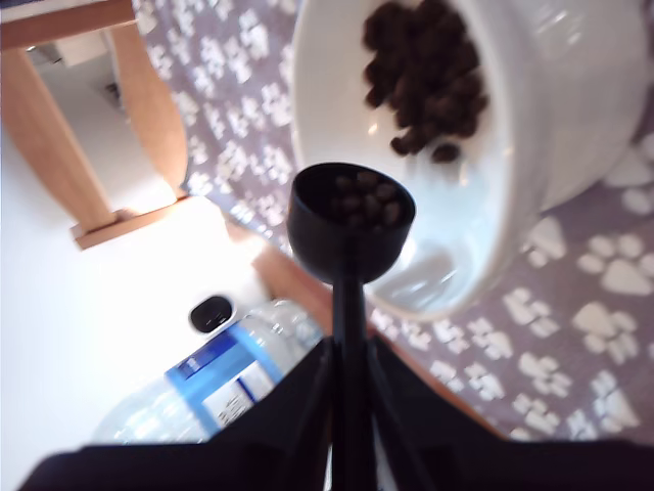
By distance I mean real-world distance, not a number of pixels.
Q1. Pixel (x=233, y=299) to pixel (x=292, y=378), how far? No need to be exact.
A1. 553 mm

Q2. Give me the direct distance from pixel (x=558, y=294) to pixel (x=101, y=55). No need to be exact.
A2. 1305 mm

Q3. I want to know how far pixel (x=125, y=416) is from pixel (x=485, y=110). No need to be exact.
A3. 508 mm

